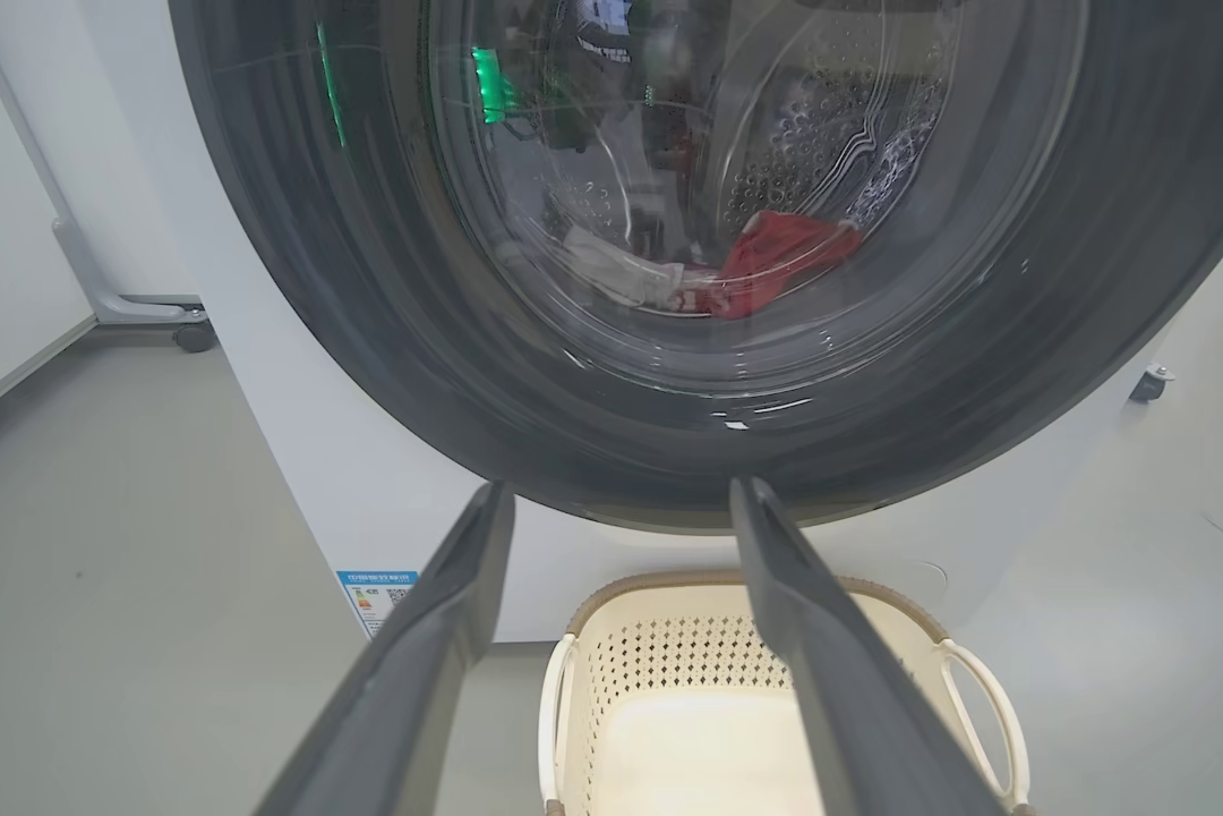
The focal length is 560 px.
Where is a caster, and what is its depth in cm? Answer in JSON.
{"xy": [193, 336], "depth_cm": 80.8}
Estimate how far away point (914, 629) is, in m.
0.382
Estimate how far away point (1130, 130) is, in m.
0.228
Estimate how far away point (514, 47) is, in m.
0.261
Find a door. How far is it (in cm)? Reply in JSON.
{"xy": [340, 282], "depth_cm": 24.6}
